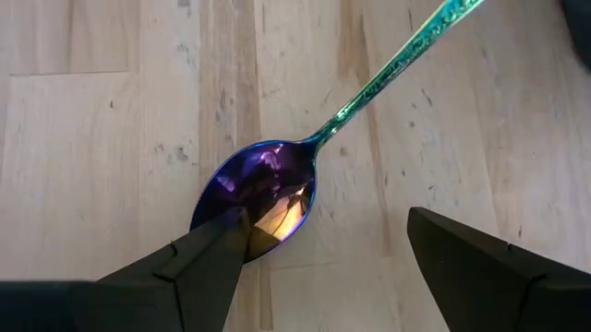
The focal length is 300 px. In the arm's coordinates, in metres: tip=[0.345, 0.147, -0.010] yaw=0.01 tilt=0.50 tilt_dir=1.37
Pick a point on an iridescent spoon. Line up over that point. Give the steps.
Iridescent spoon: at (263, 195)
Spot straight below the gripper: (320, 217)
Gap right in the image ≈ -0.023 m
Gap up in the image ≈ 0.008 m
Image right, in the arm's axes = (cos(yaw), sin(yaw)) = (cos(0.01), sin(0.01)) = (1.000, 0.010)
Image up, in the arm's axes = (-sin(yaw), cos(yaw)) = (-0.010, 1.000)
Move = gap right × image right + gap up × image up = -0.023 × (1.000, 0.010) + 0.008 × (-0.010, 1.000) = (-0.023, 0.008) m
Goal = tip + move = (0.345, 0.147) + (-0.023, 0.008) = (0.322, 0.155) m
Distance to move = √((-0.023)² + 0.008²) = 0.024 m
Lined up already (within 0.02 m)? 0.024 ≥ 0.02, so no
